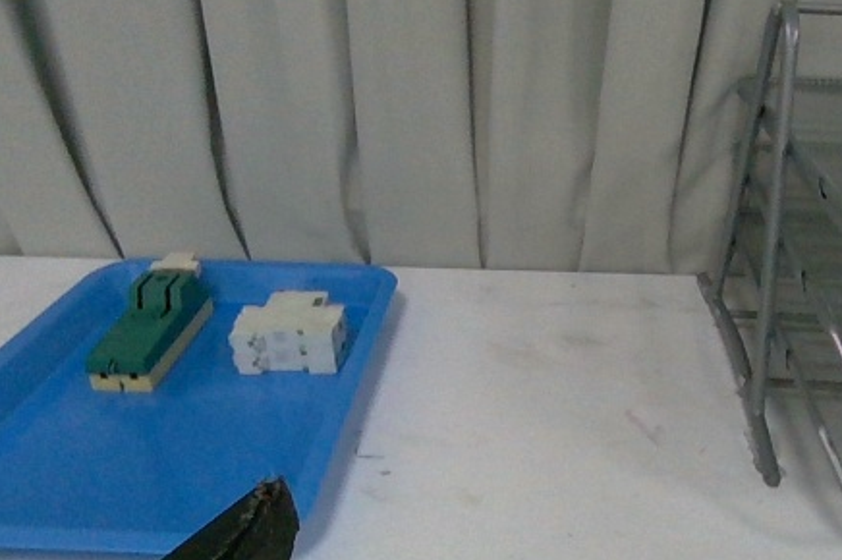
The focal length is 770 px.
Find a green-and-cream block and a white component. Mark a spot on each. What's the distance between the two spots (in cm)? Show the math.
Green-and-cream block: at (149, 333), depth ≈ 58.5 cm
White component: at (290, 335), depth ≈ 57.5 cm
Difference in the image plane ≈ 11.1 cm
Depth difference = 58.5 - 57.5 = 1.0 cm
Straight-line distance = √(difference in the image plane² + depth difference²) = √(11.1² + 1.0²) = 11.1 cm
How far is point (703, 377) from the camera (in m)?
0.593
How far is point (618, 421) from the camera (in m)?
0.544
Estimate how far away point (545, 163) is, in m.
0.676
